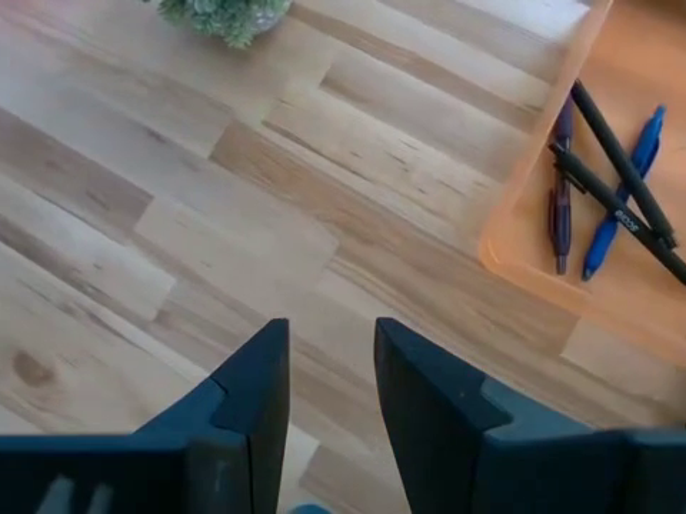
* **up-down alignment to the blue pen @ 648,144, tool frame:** Up by 17mm.
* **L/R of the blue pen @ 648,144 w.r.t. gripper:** Right.
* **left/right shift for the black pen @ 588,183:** Right by 185mm.
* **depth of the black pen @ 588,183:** 308mm.
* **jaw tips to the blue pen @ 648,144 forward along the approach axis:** 238mm.
